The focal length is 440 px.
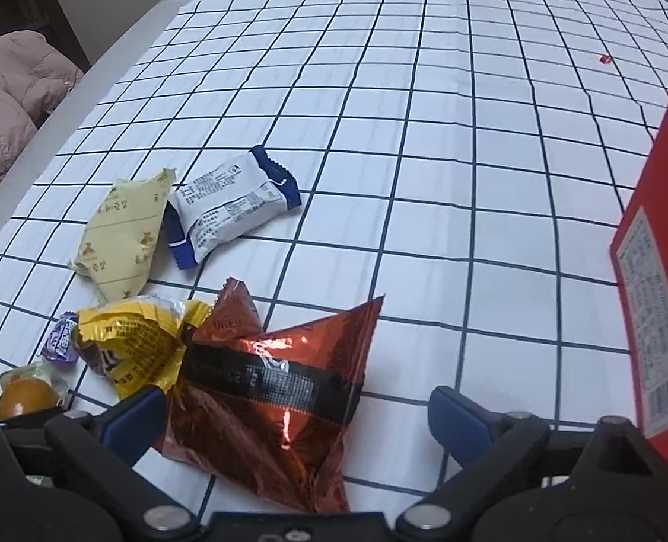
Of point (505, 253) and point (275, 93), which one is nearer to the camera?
point (505, 253)

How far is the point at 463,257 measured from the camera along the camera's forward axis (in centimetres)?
22.2

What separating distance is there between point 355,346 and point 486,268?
113 millimetres

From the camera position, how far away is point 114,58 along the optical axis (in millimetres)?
457

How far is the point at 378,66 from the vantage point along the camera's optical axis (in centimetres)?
33.7

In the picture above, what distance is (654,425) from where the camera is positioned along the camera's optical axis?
0.468ft

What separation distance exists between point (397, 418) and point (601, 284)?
12.8 cm

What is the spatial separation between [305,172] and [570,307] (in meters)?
0.175

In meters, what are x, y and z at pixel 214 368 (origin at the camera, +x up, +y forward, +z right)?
(-0.031, 0.134, -0.038)

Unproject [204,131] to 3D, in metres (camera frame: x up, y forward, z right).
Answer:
(0.109, 0.319, -0.098)

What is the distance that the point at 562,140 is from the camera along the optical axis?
0.869 feet

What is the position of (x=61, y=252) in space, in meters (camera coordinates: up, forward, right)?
(0.015, 0.269, -0.191)

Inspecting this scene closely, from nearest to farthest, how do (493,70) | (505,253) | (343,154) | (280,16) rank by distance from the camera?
(505,253)
(343,154)
(493,70)
(280,16)

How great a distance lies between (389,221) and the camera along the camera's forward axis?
24.2cm

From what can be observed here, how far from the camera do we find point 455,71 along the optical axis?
320 millimetres

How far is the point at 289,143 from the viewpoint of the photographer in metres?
0.294

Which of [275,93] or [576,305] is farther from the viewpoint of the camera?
[275,93]

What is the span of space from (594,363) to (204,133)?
30.0cm

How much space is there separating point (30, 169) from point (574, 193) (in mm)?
452

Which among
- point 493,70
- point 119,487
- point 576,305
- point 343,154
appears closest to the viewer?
point 119,487

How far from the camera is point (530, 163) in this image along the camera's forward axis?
0.255m

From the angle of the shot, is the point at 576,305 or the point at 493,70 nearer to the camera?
the point at 576,305

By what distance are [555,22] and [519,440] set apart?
18.19 inches
